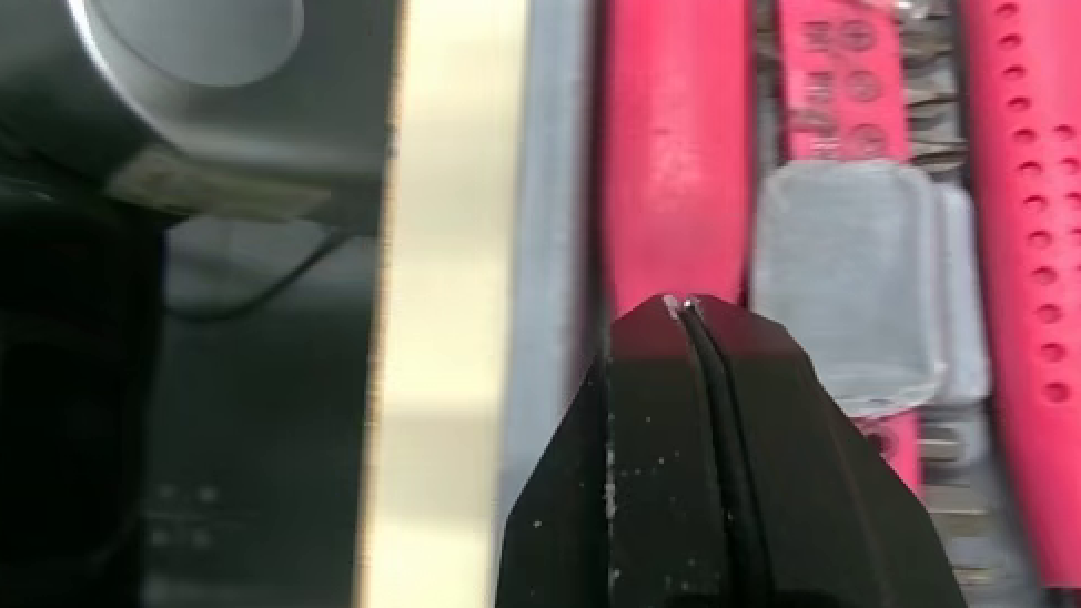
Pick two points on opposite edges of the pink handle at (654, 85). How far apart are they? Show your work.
Real span ≈ 2.0 cm
Endpoints: (602, 85), (751, 85)
Apparent span = 751 − 602 = 149 px
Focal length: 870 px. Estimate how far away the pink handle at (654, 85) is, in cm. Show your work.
Distance = focal length × real span ÷ apparent span = 870 × 2.0 ÷ 149 = 11.7 cm
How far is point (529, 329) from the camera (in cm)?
10.7
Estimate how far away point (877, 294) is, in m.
0.107
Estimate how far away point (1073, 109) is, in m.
0.109
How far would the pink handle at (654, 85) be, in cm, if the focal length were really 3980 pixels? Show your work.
Distance = focal length × real span ÷ apparent span = 3980 × 2.0 ÷ 149 = 53.4 cm
